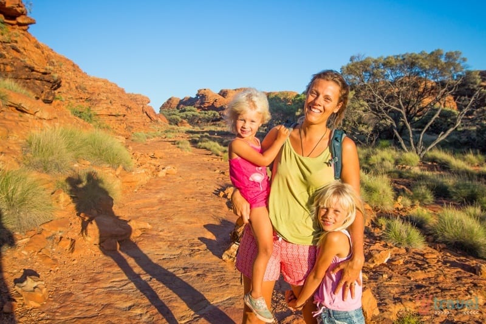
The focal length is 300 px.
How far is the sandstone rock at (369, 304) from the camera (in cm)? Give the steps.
Edge pixels: (363, 289), (370, 322)
True size ≈ 31.8 cm
Apparent size = √((370 - 363)² + (322 - 289)²) = 34 px
Depth = focal length × true size / apparent size = 300 × 31.8 / 34 = 280.6 cm
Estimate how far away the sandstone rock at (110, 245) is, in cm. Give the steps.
Edge pixels: (99, 245), (119, 245)
True size ≈ 28.2 cm
Apparent size = 119 - 99 = 20 px
Depth = focal length × true size / apparent size = 300 × 28.2 / 20 = 423.0 cm
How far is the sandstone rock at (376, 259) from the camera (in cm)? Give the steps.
Edge pixels: (366, 258), (390, 256)
True size ≈ 35.7 cm
Apparent size = √((390 - 366)² + (258 - 256)²) = 24 px
Depth = focal length × true size / apparent size = 300 × 35.7 / 24 = 446.2 cm
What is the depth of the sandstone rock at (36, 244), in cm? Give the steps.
Edge pixels: (24, 250), (45, 237)
True size ≈ 31.4 cm
Apparent size = √((45 - 24)² + (250 - 237)²) = 25 px
Depth = focal length × true size / apparent size = 300 × 31.4 / 25 = 376.8 cm
